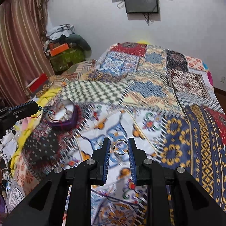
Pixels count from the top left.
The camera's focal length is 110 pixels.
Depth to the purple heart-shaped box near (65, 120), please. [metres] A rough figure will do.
Approximately 0.26 metres.

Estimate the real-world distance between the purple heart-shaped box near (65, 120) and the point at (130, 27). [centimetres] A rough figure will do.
145 centimetres or so.

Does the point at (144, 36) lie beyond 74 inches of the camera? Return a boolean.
false

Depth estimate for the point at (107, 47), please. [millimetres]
1446 millimetres.

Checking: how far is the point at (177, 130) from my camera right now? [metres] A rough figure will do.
Close to 0.20 metres.

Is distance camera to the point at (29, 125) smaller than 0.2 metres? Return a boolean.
false

